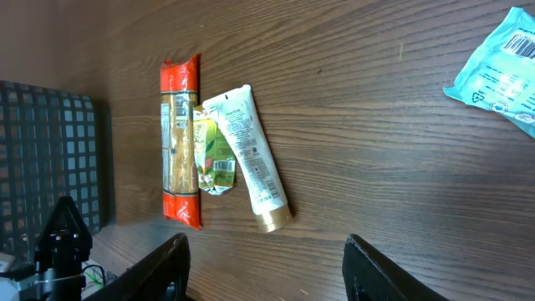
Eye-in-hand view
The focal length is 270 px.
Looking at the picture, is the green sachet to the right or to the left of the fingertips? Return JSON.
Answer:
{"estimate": "left"}
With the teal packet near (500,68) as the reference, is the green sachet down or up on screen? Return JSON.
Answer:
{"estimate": "down"}
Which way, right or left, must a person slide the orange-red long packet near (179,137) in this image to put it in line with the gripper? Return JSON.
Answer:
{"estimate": "right"}
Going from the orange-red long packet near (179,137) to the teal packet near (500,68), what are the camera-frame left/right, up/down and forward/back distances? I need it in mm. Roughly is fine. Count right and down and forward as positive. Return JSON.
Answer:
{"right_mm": 348, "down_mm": -47, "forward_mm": -251}
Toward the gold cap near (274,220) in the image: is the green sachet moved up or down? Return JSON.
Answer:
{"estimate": "down"}
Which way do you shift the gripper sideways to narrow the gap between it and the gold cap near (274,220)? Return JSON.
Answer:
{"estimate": "right"}
